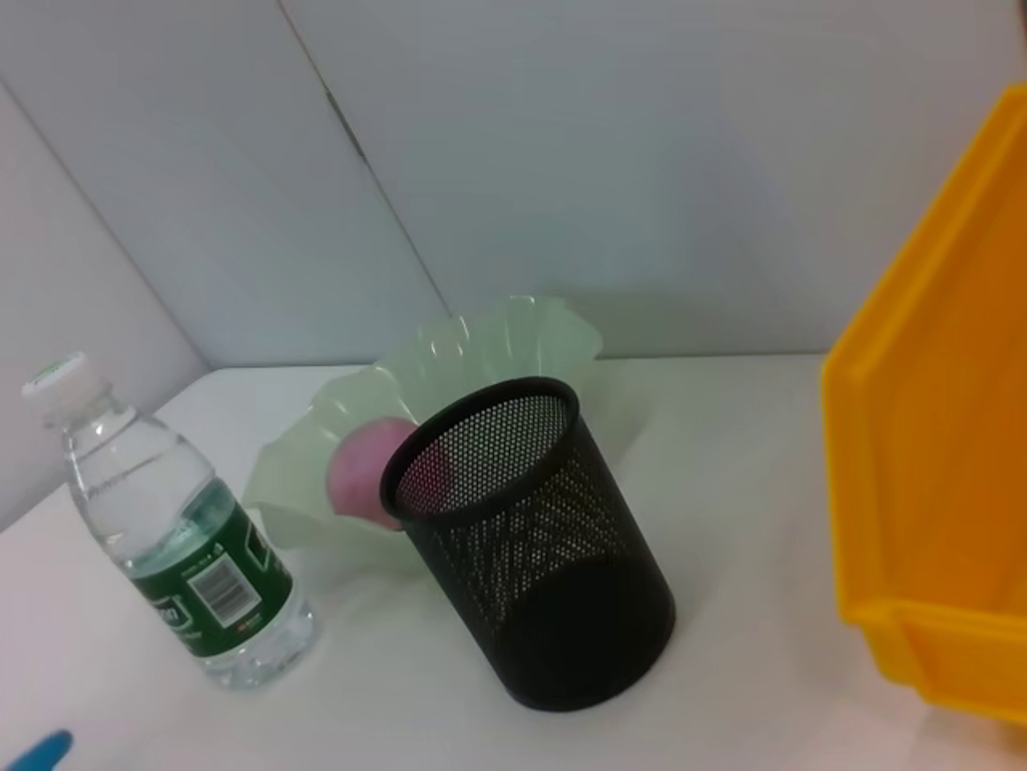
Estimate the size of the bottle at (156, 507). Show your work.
Actual span ≈ 17.9 cm
Edge pixels: (43, 372), (290, 666)
Span in the image = √((290 - 43)² + (666 - 372)²) = 384 px
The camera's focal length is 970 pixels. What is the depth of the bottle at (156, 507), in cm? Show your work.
Distance = focal length · actual span / span in the image = 970 · 17.9 / 384 = 45.2 cm
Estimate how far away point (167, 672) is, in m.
0.525
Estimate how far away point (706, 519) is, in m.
0.429
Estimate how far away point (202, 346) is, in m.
0.953
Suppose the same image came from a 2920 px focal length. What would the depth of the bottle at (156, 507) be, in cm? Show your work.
Distance = focal length · actual span / span in the image = 2920 · 17.9 / 384 = 136.1 cm
